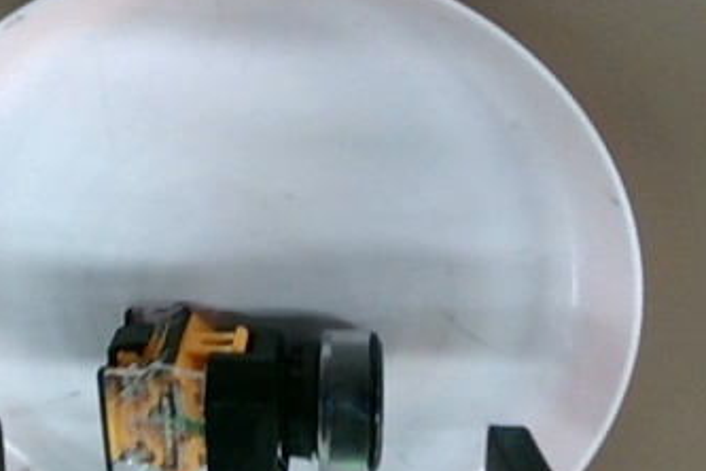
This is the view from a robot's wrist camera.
Say the move that gets the fingers lined up with the white plate at 251,130. Say it as you would aloud.
left zero inches, up two inches
would 3 inches of forward travel leave the gripper short of the white plate at 251,130
Write 1 for yes and 0 for no.
0
